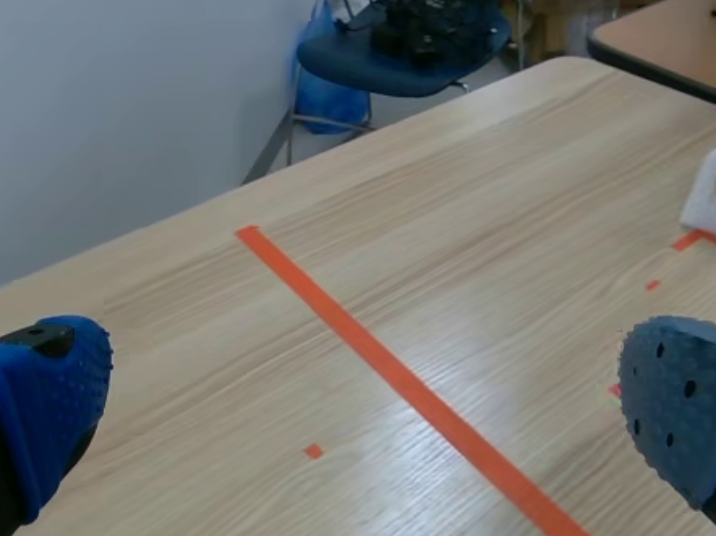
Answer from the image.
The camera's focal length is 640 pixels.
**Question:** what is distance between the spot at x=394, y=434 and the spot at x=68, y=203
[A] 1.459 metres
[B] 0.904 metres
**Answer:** [B]

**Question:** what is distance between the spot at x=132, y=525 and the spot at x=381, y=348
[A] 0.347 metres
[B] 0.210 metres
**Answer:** [B]

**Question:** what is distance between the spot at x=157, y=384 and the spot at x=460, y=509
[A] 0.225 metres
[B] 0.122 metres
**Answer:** [A]

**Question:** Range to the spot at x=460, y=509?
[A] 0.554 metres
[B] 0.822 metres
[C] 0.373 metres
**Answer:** [C]

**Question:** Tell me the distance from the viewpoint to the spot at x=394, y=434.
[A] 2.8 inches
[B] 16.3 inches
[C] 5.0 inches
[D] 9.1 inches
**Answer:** [B]

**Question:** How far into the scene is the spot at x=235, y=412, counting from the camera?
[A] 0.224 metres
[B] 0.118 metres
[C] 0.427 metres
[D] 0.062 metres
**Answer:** [C]

